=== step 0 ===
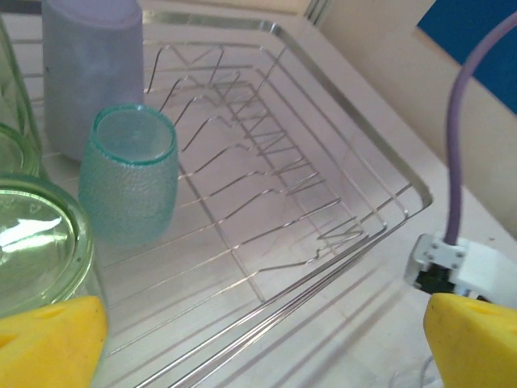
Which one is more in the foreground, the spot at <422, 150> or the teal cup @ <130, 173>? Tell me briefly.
Going with the teal cup @ <130, 173>.
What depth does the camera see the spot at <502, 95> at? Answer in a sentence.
The depth is 57.9 cm.
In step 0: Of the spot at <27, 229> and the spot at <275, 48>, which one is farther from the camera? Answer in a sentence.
The spot at <275, 48>, it's more distant.
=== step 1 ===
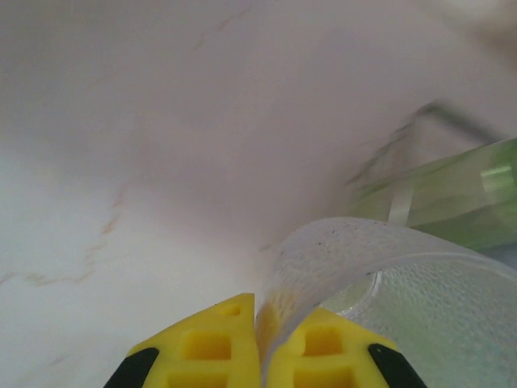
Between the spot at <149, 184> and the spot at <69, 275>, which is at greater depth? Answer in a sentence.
The farther one is the spot at <149, 184>.
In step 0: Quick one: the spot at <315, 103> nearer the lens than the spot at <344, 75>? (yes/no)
Yes.
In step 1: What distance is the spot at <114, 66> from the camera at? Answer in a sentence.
Its depth is about 29.2 cm.
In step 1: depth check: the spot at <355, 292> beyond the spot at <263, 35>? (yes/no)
No.
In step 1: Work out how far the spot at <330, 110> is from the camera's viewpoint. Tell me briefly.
Close to 36.2 cm.
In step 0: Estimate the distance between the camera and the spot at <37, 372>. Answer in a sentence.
The depth is 6.8 cm.
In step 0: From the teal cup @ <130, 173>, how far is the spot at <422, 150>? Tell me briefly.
Approximately 59.4 cm.
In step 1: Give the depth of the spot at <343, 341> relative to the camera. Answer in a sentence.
It's 6.5 cm away.
